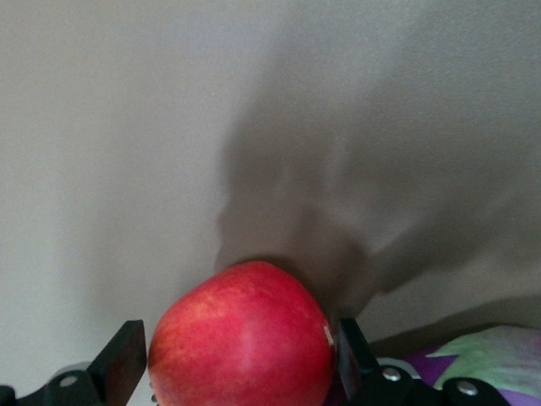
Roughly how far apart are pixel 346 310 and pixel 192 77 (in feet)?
0.417

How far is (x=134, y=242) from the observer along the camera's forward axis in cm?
19.6

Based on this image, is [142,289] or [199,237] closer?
[199,237]

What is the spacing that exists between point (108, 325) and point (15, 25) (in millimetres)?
177

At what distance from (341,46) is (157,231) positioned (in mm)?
126

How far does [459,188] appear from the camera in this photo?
136 millimetres

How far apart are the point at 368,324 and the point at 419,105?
102mm

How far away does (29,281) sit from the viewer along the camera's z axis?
23.9cm

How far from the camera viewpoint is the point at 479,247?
0.468 ft

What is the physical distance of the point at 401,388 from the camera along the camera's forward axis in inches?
3.99

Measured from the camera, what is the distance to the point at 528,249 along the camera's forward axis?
13.8 cm

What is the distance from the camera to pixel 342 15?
0.408 ft

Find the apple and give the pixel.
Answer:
(242, 345)

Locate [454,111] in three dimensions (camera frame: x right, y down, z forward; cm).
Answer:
(6.5, -3.2, 12.6)

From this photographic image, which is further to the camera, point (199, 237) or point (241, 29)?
point (199, 237)

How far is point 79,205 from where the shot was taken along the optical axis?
197 mm

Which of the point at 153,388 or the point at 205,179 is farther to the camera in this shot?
the point at 205,179

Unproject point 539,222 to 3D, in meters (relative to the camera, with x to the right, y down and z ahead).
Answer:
(0.099, 0.007, 0.133)
